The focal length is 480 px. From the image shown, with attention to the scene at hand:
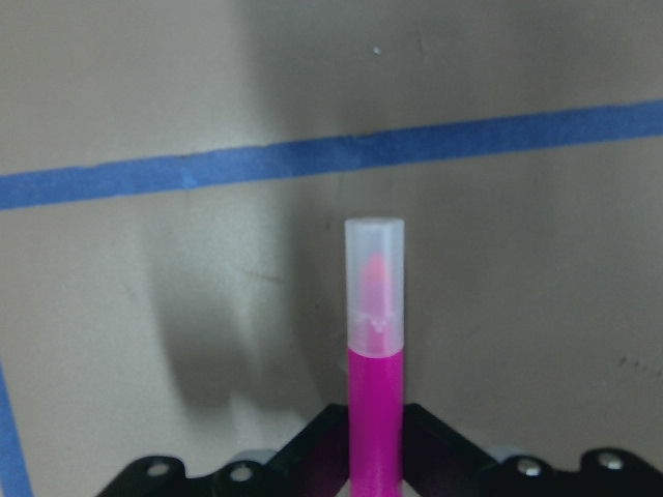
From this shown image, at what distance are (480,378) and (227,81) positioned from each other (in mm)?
118

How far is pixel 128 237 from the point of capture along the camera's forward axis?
14.3 centimetres

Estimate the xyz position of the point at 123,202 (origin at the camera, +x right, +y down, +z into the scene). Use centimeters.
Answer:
(-6.2, -1.4, 14.2)

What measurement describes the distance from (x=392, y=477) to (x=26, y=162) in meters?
0.133

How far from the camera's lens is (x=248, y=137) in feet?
0.456

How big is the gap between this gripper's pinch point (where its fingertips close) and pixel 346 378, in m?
0.021

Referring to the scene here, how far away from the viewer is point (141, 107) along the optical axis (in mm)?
137

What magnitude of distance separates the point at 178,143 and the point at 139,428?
0.299 ft

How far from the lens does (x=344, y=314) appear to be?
148 mm

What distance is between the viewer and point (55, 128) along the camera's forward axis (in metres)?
0.138

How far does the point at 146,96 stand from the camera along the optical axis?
137mm

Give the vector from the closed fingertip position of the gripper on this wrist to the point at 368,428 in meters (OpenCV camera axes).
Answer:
(-0.003, -0.008, -0.028)

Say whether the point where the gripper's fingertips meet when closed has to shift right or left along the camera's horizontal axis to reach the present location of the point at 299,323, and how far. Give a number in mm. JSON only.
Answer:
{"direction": "left", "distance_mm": 23}

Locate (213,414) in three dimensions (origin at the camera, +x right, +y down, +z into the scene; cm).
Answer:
(-3.8, 5.3, 15.4)

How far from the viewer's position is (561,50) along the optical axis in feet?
0.445

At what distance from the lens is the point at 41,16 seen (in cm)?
13.2

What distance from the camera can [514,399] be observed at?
6.05 inches

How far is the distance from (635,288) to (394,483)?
0.097 m

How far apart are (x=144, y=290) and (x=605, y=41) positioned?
6.00 inches

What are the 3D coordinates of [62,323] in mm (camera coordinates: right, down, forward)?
(-84, 23, 148)

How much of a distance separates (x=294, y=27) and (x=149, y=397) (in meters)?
0.120
